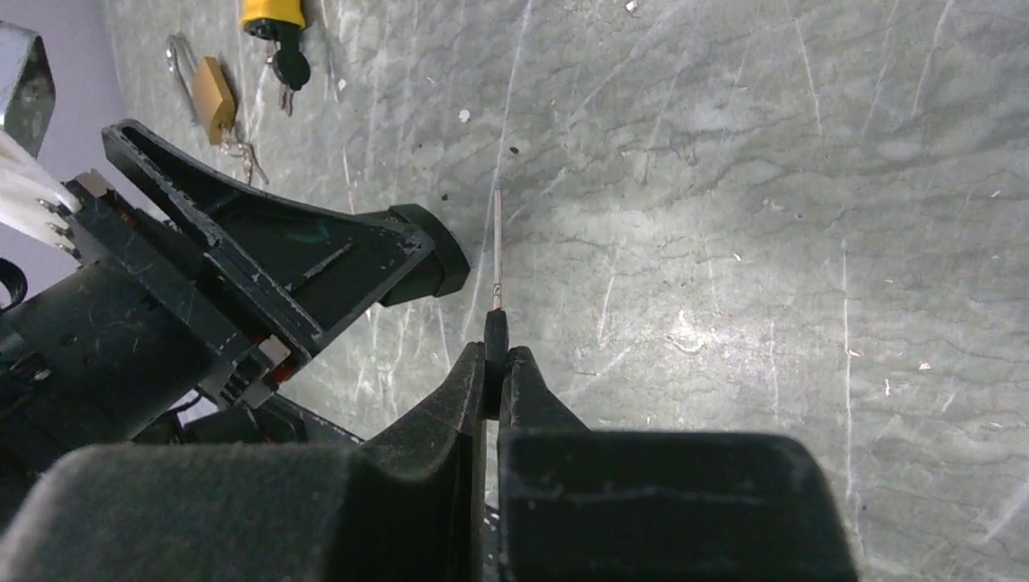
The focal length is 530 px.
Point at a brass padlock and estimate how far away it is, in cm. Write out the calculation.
Position in the image: (212, 96)
Opposite edges: (200, 59), (224, 131)
Size in the image = sqrt((224 - 200)**2 + (131 - 59)**2) = 76 px
True size ~ 5.9 cm
Depth = focal length * true size / size in the image = 530 * 5.9 / 76 = 41.1 cm
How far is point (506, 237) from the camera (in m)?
0.257
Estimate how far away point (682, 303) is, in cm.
20.3
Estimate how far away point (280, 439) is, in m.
0.504
